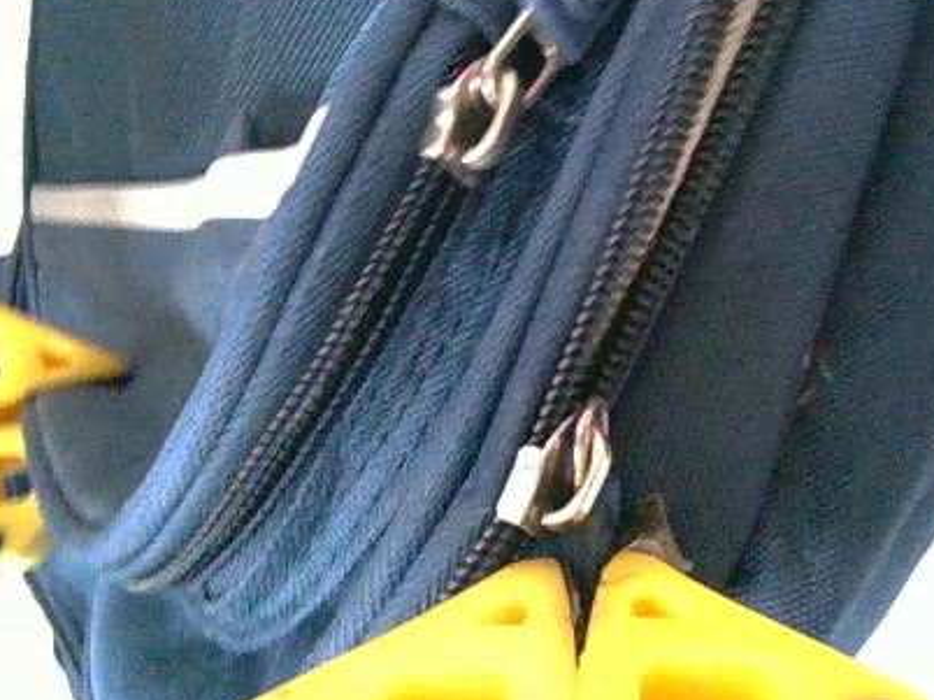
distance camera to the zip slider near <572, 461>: 0.09 meters.
